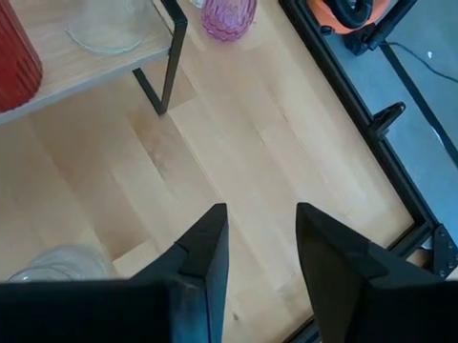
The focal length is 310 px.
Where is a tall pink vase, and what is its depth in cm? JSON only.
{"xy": [228, 14], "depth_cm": 39.8}
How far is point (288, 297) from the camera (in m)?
0.386
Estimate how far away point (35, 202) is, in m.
0.327
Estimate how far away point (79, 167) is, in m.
0.347
